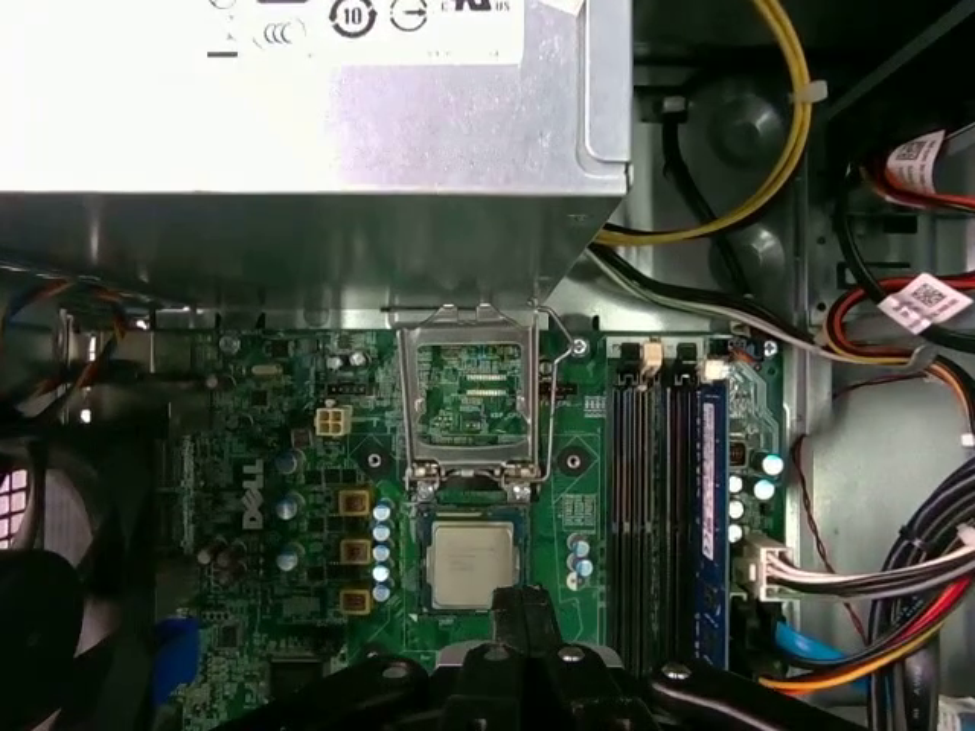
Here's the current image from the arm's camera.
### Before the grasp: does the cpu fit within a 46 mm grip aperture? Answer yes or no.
Yes.

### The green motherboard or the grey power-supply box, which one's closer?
The grey power-supply box.

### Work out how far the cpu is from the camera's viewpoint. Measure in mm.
222 mm.

